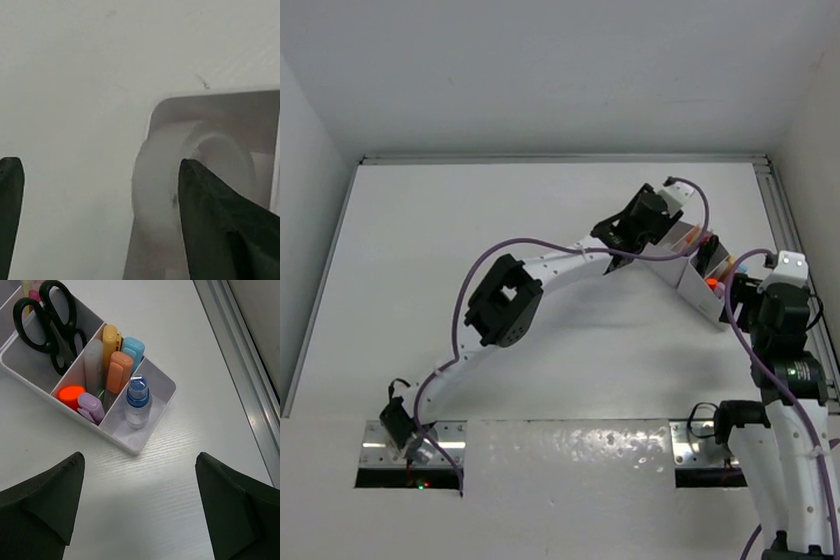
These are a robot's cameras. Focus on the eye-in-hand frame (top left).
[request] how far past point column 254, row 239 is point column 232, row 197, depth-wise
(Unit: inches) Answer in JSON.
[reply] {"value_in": 1}
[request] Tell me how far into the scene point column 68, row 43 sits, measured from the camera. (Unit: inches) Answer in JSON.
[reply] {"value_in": 10}
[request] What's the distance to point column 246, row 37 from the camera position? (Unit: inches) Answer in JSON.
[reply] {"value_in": 9}
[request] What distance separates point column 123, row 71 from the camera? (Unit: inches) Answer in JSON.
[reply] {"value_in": 10}
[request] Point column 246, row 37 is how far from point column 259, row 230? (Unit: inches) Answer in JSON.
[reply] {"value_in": 7}
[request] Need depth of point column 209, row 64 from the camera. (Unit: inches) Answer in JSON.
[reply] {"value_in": 9}
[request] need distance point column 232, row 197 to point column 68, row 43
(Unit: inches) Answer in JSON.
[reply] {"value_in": 7}
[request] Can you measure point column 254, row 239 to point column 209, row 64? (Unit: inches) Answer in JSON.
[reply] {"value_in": 7}
